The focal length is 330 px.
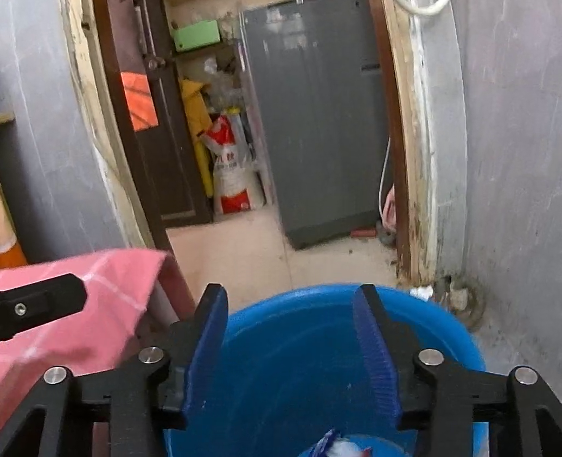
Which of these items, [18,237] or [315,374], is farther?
[18,237]

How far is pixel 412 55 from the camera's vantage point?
62.3 cm

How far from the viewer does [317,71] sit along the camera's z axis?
0.968 m

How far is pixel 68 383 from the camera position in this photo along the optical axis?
0.212ft

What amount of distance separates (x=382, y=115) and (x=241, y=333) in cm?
94.9

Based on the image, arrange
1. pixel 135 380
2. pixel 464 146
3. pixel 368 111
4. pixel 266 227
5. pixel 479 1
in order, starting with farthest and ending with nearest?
1. pixel 266 227
2. pixel 368 111
3. pixel 464 146
4. pixel 479 1
5. pixel 135 380

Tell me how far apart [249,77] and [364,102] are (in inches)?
15.34

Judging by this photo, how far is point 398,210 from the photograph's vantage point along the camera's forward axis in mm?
911

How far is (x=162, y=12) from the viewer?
3.985 feet

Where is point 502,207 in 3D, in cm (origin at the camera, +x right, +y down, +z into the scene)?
(48.2, -3.7, 61.0)

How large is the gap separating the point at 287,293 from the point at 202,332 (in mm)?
263

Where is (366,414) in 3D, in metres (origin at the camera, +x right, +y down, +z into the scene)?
(0.113, 0.252, 0.387)

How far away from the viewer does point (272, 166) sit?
3.541 feet

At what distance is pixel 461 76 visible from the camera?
0.626m

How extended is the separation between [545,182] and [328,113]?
723 millimetres

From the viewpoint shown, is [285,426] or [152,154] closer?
[285,426]

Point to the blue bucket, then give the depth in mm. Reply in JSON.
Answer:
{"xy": [246, 391], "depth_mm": 338}

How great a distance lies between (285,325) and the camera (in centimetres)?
34.8
